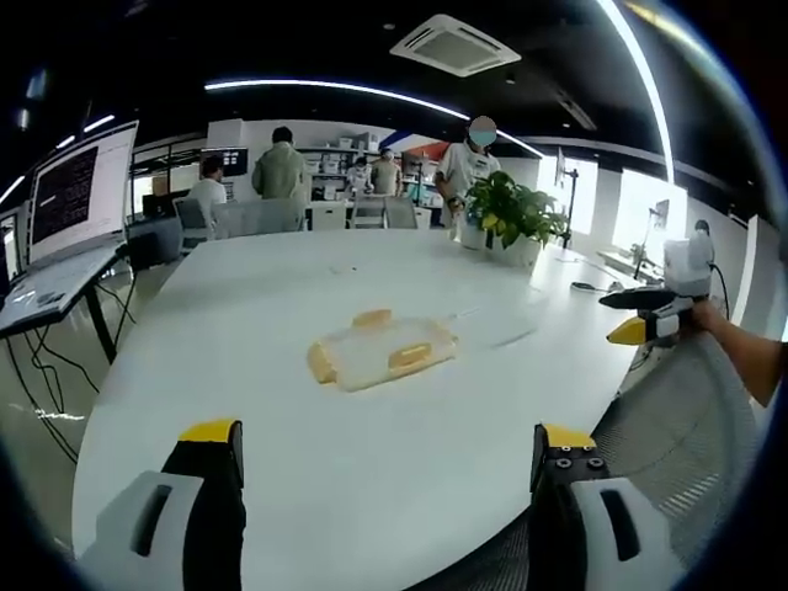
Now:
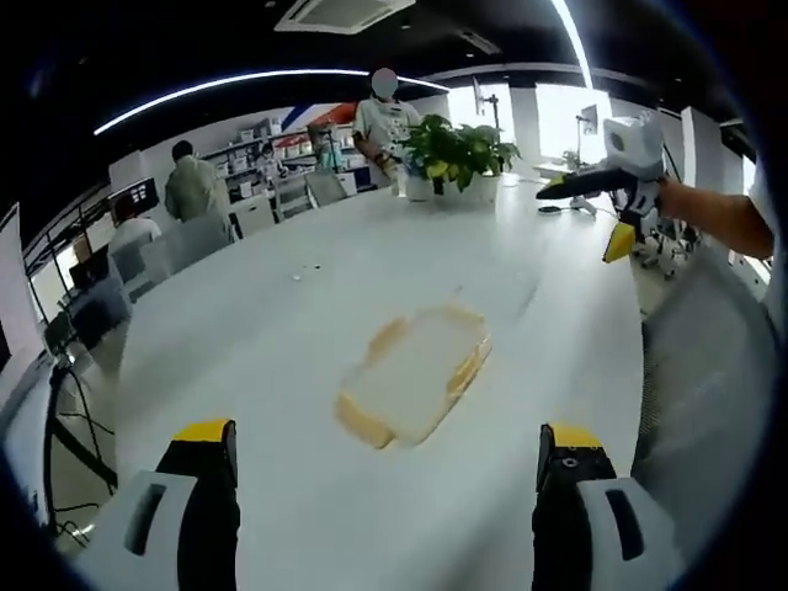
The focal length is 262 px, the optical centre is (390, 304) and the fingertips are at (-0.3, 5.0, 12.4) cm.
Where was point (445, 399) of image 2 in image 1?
[386, 371]
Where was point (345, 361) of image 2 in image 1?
[333, 326]
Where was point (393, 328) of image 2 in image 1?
[377, 315]
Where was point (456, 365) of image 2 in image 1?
[403, 347]
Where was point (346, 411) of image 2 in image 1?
[314, 354]
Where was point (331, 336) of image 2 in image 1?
[335, 312]
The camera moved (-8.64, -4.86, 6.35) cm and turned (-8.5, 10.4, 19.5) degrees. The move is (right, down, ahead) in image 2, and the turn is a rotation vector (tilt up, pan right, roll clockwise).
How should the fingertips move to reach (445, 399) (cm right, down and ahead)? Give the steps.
Same point in image 1: (386, 371)
Lens distortion: small
Without the rotation = (386, 371) rotated by (8.5, -10.4, -19.5) degrees = (355, 338)
Shift in x = 355 - 445 = -90 px
Pixels from centre = 355 - 390 = -35 px
Depth = (focal length * move right - pixels from centre * move ahead) / shift = (262 * (-8.64) - (-35) * 6.35) / (-90) = (-2263.68 - (-222.25)) / (-90) = -2041.43 / (-90) = 22.7 cm
Right of the camera ~ 5.0 cm
Down from the camera ~ 8.8 cm
From the fingertips = (right, down, depth) - fingertips = (5.0, 8.8, 22.7) - (-0.3, 5.0, 12.4) = (5.3, 3.8, 10.3) cm
Between the fingers? no
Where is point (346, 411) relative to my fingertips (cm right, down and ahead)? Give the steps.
Same point in image 1: (314, 354)
Lens distortion: small
Without the rotation = (314, 354) rotated by (8.5, -10.4, -19.5) degrees = (279, 349)
Shift in x = 279 - 346 = -67 px
Pixels from centre = 279 - 390 = -111 px
Depth = (focal length * move right - pixels from centre * move ahead) / shift = (262 * (-8.64) - (-111) * 6.35) / (-67) = (-2263.68 - (-704.85)) / (-67) = -1558.83 / (-67) = 23.3 cm
Right of the camera ~ -4.2 cm
Down from the camera ~ 10.3 cm
From the fingertips = (right, down, depth) - fingertips = (-4.2, 10.3, 23.3) - (-0.3, 5.0, 12.4) = (-3.9, 5.3, 10.9) cm
Between the fingers? no
